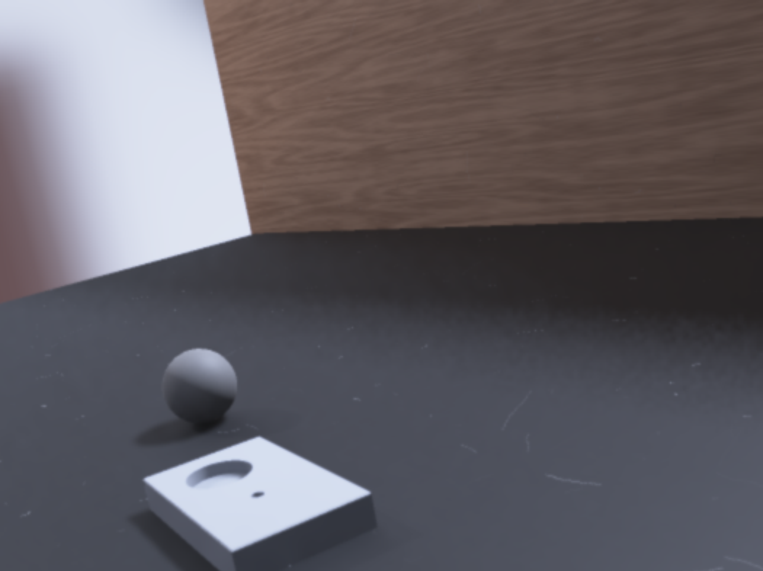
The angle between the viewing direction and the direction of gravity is 79 degrees.
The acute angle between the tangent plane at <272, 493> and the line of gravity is 90 degrees.
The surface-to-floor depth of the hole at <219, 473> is 0.6 cm.
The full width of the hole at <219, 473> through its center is 2.7 cm.
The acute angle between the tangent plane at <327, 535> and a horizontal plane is 90 degrees.
